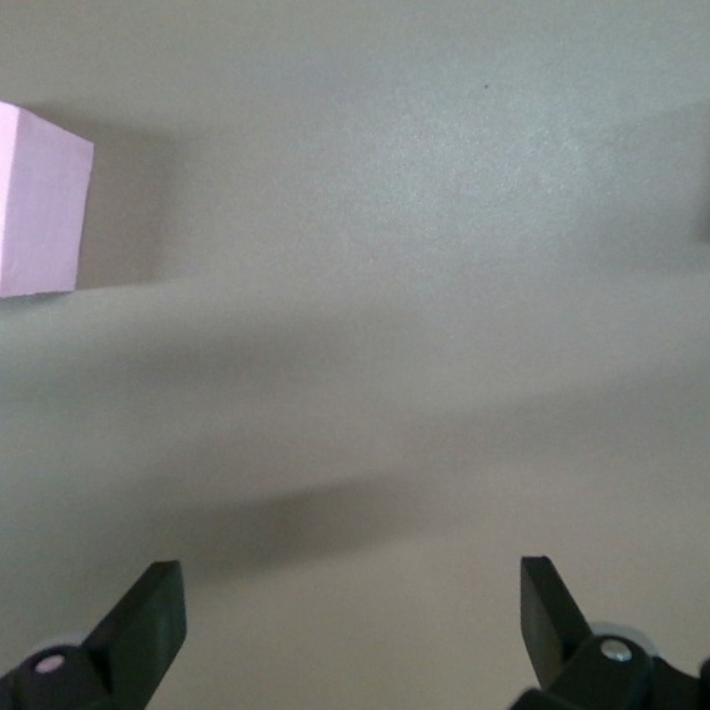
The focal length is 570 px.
Is the pink block at pixel column 2, row 176 sitting left or right of the fingertips?
[A] left
[B] right
-> A
Still short of the pink block at pixel column 2, row 176 after the jaws advance 2 centimetres straight ahead?
[A] No
[B] Yes
-> B
To have my jaws aim straight at the pink block at pixel column 2, row 176, which way in my camera view: up or down?
[A] up
[B] down
-> A
